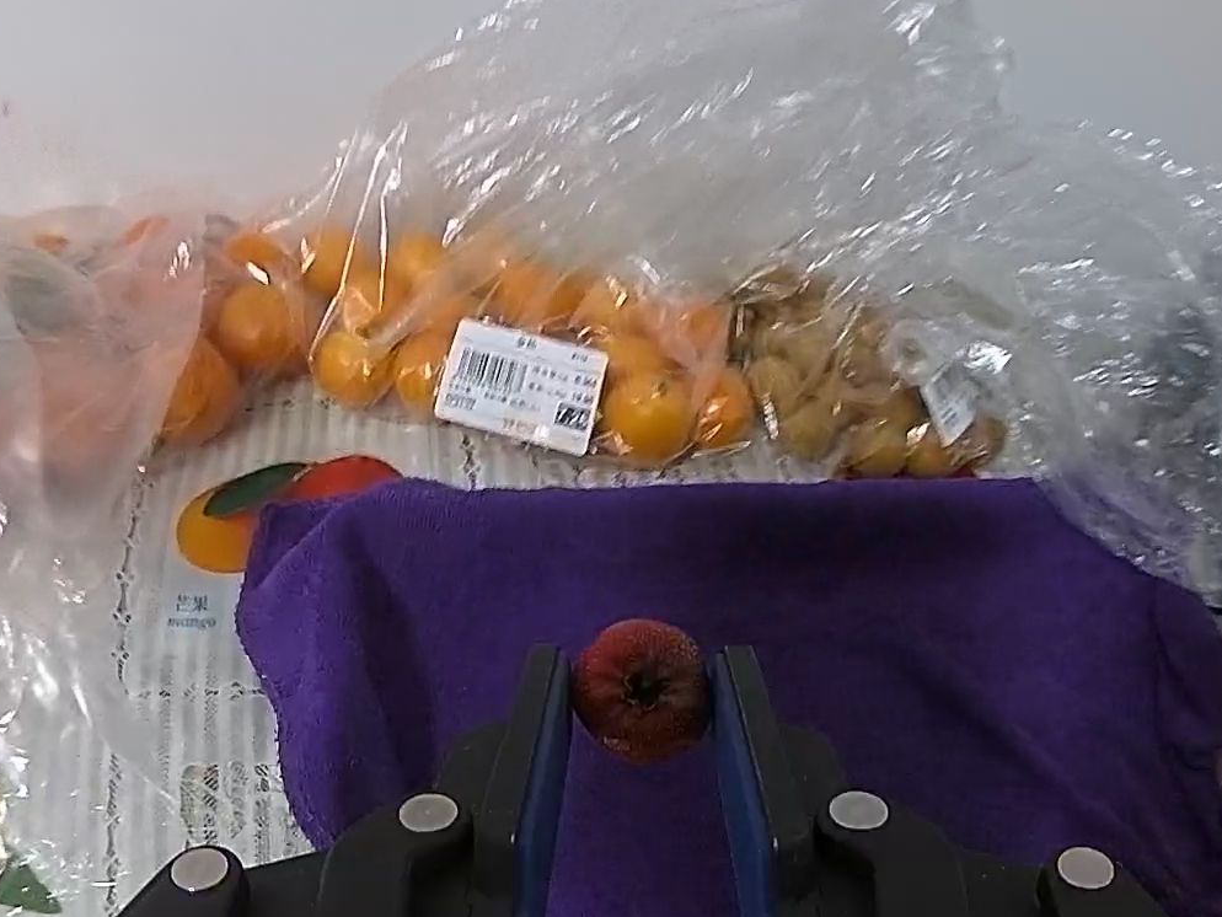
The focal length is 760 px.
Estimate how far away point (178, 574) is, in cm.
21.4
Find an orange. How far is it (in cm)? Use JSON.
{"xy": [353, 369], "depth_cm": 26.2}
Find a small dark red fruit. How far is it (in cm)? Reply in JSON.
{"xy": [639, 696], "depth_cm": 11.3}
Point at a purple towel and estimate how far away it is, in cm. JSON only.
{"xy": [995, 674], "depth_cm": 25.2}
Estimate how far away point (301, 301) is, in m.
0.260
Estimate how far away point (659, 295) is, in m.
0.287
